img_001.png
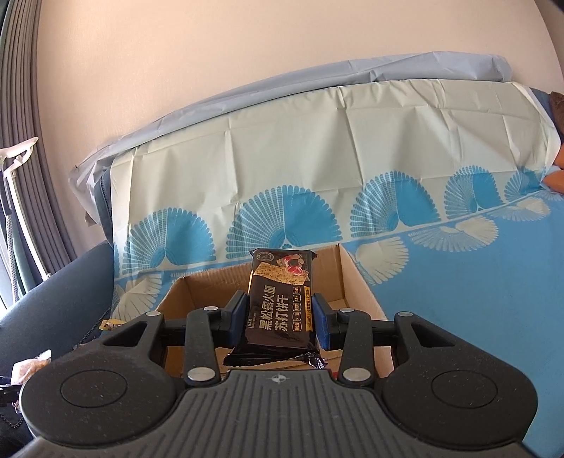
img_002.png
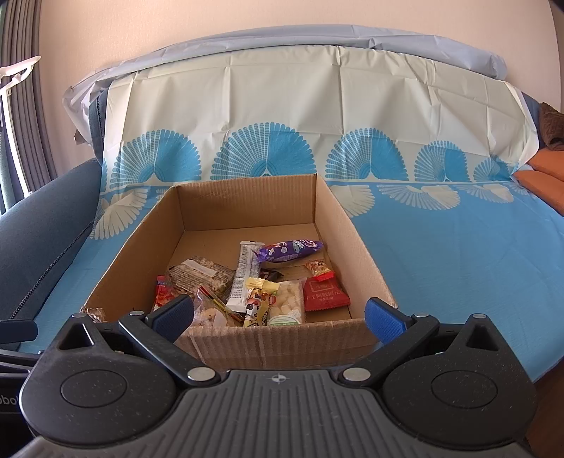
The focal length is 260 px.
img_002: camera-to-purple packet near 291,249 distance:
39.4 centimetres.
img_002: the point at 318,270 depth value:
34.7 centimetres.
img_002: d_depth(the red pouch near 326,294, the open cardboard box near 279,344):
12.9 centimetres.
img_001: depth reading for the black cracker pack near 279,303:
13.1 centimetres.
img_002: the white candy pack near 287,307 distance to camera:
29.0 centimetres.
